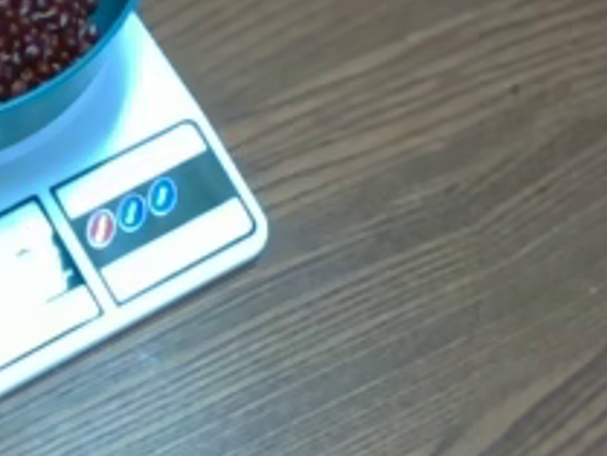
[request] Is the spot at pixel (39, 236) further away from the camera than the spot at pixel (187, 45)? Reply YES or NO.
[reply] NO
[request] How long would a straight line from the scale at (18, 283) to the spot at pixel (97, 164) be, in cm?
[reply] Close to 5.9 cm.
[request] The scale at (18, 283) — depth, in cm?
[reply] 35.5 cm from the camera.
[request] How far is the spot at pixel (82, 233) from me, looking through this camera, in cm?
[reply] I'd say 36.9 cm.
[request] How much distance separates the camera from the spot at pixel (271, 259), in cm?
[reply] 40.4 cm from the camera.
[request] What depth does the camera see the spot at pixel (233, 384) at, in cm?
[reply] Around 37.8 cm.
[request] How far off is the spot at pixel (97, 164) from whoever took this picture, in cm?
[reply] Roughly 37.9 cm from the viewpoint.
